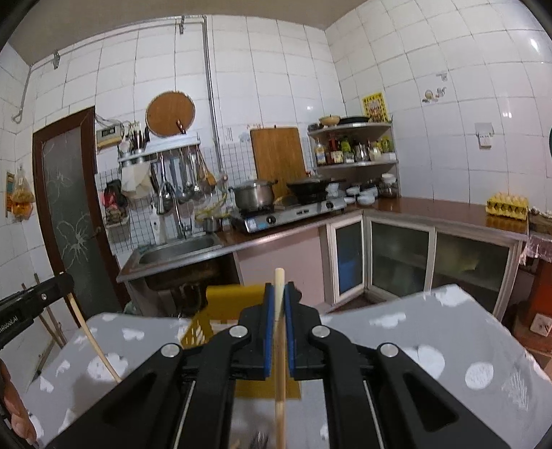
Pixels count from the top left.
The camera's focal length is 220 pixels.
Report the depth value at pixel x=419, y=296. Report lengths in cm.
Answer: about 42.0 cm
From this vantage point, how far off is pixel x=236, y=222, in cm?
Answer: about 133.7 cm
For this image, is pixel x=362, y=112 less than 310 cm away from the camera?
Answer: yep
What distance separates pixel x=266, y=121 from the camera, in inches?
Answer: about 66.0 in
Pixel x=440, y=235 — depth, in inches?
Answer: about 37.4 in
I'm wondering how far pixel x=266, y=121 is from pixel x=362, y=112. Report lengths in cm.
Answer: about 95.9 cm
